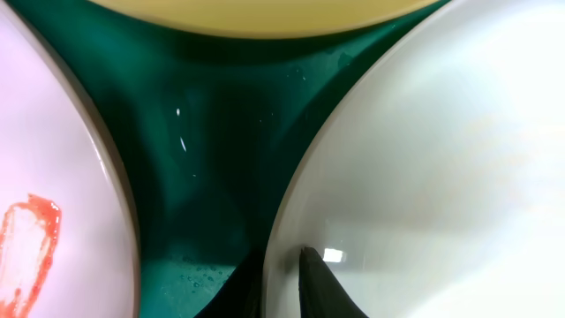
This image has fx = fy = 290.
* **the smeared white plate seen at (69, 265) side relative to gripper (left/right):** Left
